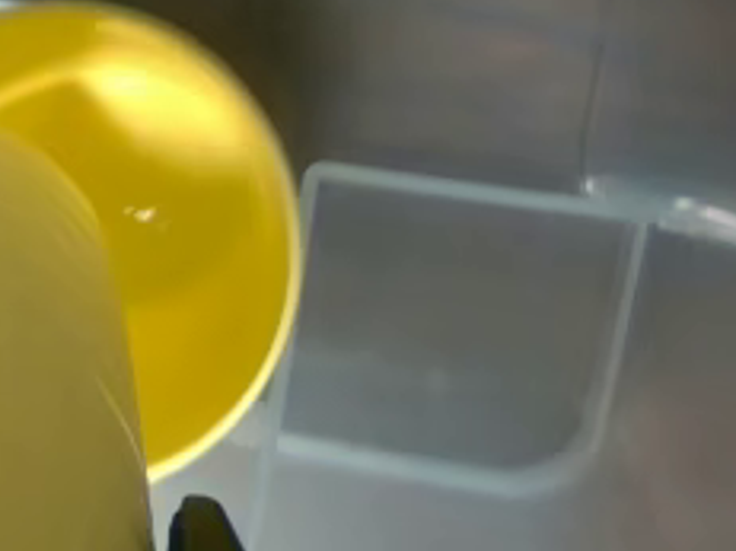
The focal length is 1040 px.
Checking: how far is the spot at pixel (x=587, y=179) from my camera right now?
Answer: Looks like 24.9 centimetres.
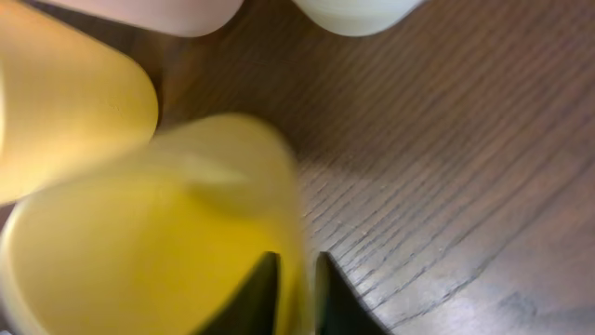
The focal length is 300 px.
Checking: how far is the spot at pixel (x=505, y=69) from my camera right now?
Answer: Looks like 12.9 centimetres.
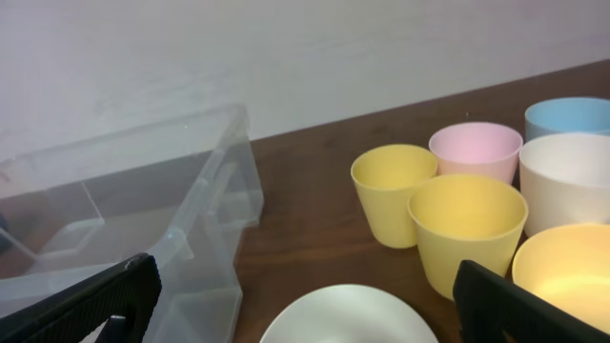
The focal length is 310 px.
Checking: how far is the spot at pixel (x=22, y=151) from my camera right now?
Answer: Looks like 64.5 centimetres.
